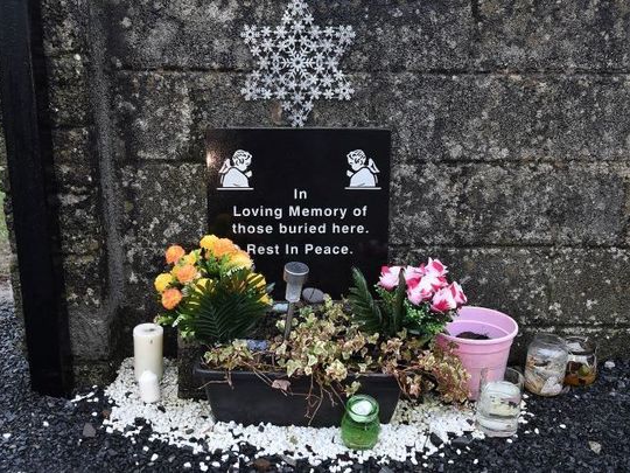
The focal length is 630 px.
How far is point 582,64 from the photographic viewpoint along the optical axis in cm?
287

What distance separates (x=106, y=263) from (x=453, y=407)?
1707 millimetres

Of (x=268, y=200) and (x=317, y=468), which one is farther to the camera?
(x=268, y=200)

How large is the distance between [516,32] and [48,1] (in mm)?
1977

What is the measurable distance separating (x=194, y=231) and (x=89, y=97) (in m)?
0.79

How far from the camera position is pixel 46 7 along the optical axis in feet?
7.92

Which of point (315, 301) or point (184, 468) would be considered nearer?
point (184, 468)

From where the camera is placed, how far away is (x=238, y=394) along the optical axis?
2.57 metres

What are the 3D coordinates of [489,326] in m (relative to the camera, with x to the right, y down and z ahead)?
(0.84, 0.43, 3.05)

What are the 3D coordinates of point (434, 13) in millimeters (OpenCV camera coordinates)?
(526, -981, 2773)

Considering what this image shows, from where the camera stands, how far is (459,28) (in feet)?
9.16

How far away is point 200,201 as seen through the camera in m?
2.95

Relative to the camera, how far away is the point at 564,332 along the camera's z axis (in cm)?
323

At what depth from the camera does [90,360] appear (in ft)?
9.48

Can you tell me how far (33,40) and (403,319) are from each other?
185cm

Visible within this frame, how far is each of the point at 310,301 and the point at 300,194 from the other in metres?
0.52

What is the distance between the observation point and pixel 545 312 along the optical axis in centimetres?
319

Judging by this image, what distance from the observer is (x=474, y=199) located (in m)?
3.01

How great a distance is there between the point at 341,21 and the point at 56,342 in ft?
6.26

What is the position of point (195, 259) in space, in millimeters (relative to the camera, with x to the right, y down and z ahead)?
(-521, 102, 2707)

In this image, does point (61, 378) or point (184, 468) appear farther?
point (61, 378)
